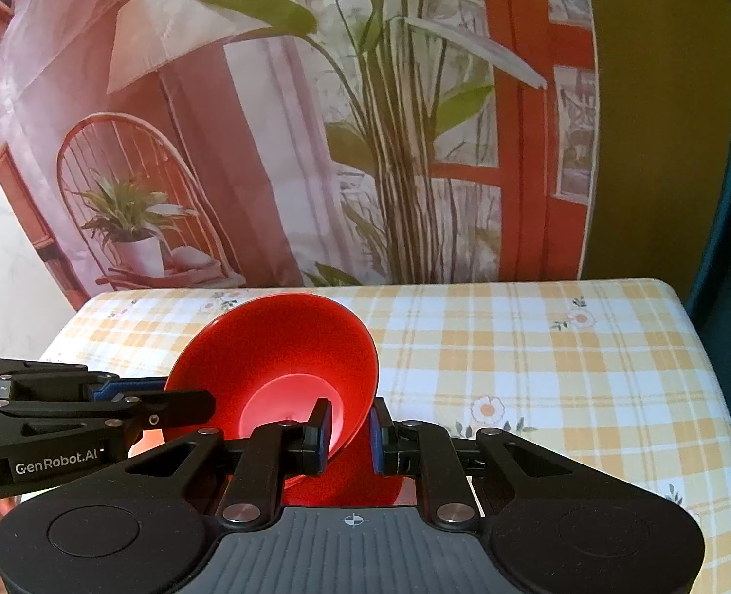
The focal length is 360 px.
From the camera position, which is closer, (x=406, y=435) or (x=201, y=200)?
(x=406, y=435)

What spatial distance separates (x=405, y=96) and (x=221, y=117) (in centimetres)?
23.3

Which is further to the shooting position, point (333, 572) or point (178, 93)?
point (178, 93)

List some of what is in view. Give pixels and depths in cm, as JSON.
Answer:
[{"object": "yellow-checked tablecloth", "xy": [537, 351], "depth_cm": 30.8}]

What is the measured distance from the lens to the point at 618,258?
38.2 centimetres

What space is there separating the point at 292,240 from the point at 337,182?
124 millimetres

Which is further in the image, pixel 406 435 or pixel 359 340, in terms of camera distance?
pixel 359 340

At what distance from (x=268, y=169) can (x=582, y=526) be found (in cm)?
47.7

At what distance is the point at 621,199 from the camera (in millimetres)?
337

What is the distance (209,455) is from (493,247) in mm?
405

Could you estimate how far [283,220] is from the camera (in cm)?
49.4

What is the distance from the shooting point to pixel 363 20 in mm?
289

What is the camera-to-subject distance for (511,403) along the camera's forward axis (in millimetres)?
273

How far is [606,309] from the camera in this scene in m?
0.329

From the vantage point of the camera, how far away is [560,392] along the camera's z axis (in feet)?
0.881

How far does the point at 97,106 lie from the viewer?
0.399m

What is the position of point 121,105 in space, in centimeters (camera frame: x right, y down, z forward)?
(-35.8, -29.6, 39.6)

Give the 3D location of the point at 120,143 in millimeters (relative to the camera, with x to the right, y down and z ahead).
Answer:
(-383, -253, 442)
